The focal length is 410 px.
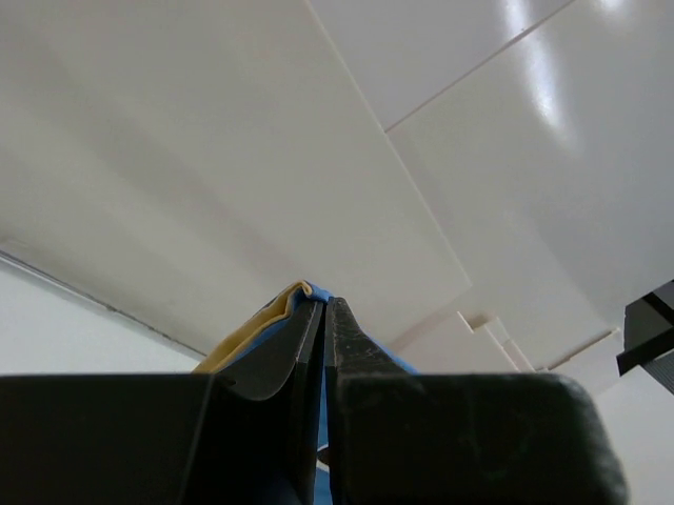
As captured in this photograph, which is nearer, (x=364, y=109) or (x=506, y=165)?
(x=364, y=109)

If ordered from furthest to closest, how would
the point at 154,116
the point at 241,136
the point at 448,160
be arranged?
the point at 448,160, the point at 241,136, the point at 154,116

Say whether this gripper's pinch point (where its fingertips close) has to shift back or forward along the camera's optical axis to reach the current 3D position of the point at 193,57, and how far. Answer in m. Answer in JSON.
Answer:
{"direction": "forward", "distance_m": 0.363}

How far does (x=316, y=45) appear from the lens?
0.550m

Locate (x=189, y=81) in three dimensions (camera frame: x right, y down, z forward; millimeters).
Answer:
(-195, -229, 529)

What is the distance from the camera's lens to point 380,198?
760 mm

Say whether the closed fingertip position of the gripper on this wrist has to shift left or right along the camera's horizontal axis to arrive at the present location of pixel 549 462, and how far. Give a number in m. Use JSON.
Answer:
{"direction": "right", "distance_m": 0.021}

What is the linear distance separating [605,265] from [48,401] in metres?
1.396

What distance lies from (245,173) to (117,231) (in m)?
0.220

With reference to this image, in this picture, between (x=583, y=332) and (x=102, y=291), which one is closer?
(x=102, y=291)

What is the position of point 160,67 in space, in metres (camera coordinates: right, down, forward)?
(-0.223, -0.237, 0.508)

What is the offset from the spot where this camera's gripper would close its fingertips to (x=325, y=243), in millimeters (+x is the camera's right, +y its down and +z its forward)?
(-21, -45, 640)

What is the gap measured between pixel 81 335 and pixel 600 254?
1.237 m

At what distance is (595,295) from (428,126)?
3.115 ft

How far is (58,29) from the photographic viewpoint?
1.487 ft

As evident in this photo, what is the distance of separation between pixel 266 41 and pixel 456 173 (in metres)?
0.423

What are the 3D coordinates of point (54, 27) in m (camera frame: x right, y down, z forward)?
(-0.316, -0.255, 0.451)

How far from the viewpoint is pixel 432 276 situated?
38.03 inches

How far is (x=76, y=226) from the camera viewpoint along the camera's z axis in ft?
1.995

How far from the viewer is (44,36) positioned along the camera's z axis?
1.486 ft

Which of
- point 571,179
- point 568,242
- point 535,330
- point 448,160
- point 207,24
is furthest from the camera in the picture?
point 535,330

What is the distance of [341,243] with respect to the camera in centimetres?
80.3

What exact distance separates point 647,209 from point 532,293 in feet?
1.161

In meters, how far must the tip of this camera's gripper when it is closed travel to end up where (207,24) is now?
0.481

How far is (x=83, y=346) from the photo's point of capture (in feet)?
2.012

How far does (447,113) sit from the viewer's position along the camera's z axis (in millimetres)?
689

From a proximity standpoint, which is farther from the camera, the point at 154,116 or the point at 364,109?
the point at 364,109
